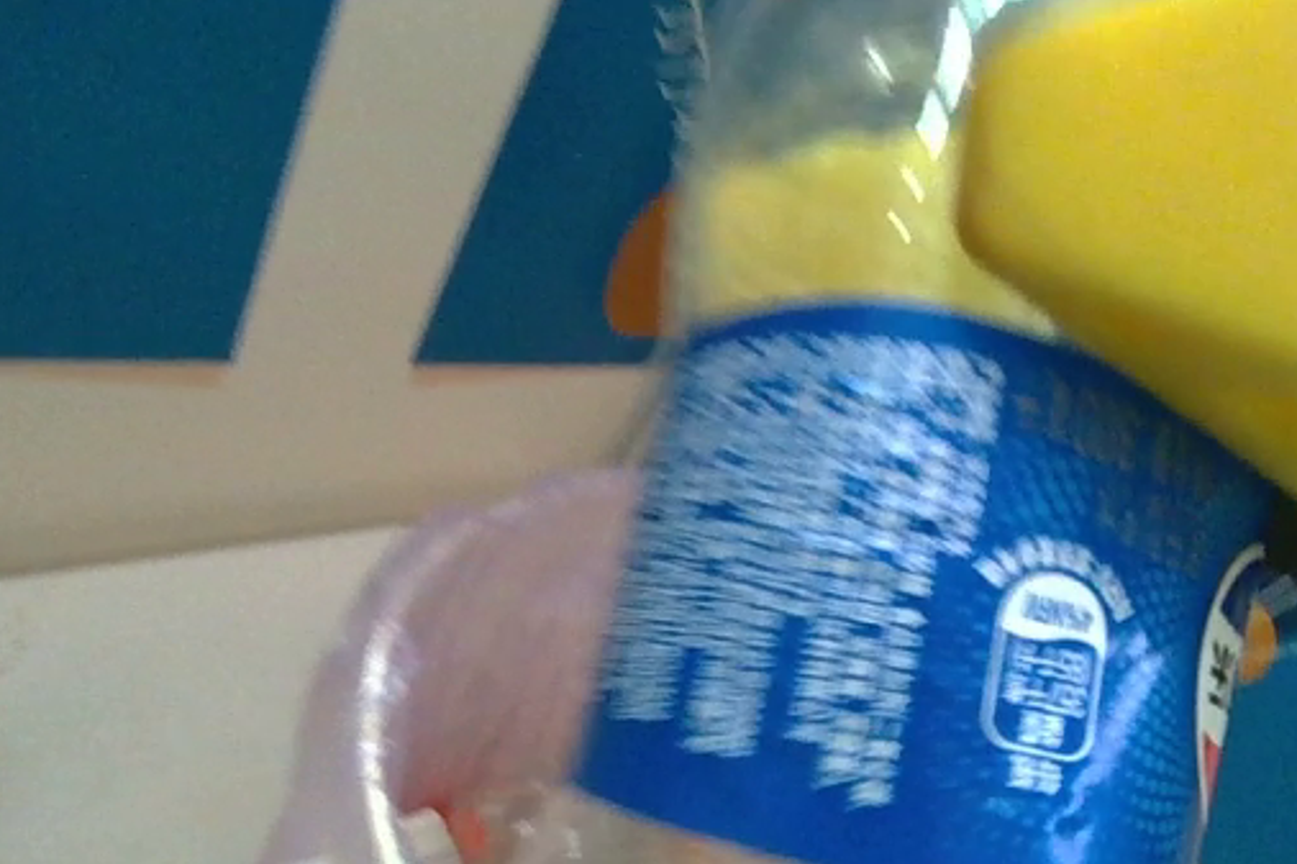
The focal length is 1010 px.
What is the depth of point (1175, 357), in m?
0.07
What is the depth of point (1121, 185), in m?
0.06
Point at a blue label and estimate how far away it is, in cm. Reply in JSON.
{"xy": [931, 549], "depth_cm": 7.1}
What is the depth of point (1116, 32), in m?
0.06
